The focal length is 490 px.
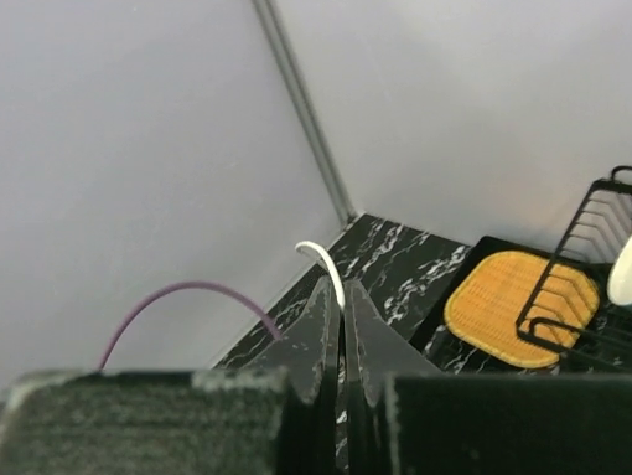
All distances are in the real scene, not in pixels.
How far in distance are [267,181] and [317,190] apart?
0.481 feet

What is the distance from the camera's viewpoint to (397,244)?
1.020 meters

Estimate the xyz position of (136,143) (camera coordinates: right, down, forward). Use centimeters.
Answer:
(-28.6, -15.1, 79.0)

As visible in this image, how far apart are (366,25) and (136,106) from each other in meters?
0.382

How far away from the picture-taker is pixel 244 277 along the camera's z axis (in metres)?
1.021

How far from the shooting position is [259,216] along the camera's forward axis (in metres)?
1.001

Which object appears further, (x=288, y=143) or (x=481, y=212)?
(x=288, y=143)

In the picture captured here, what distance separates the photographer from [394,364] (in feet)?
0.271

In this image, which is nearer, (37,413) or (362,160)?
(37,413)

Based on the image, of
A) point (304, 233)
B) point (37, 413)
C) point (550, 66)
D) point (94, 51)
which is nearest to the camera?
point (37, 413)

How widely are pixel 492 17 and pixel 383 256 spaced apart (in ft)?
1.724

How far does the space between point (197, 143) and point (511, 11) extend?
0.542 metres

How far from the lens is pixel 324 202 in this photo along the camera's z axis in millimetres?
1117

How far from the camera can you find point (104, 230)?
79.6 centimetres

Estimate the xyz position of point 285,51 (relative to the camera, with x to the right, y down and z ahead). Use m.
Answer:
(-0.056, -0.350, 0.908)

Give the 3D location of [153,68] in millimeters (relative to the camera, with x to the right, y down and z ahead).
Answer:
(-256, -266, 772)

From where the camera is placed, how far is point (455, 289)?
2.648ft

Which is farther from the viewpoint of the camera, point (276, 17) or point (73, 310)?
point (276, 17)

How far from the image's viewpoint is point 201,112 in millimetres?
849

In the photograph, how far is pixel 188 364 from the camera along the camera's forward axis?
3.209 feet

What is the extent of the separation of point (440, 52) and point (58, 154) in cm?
57.4

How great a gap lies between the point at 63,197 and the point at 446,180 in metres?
0.626

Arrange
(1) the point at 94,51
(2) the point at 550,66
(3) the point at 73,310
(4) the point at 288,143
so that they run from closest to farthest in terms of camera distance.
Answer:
(2) the point at 550,66, (1) the point at 94,51, (3) the point at 73,310, (4) the point at 288,143
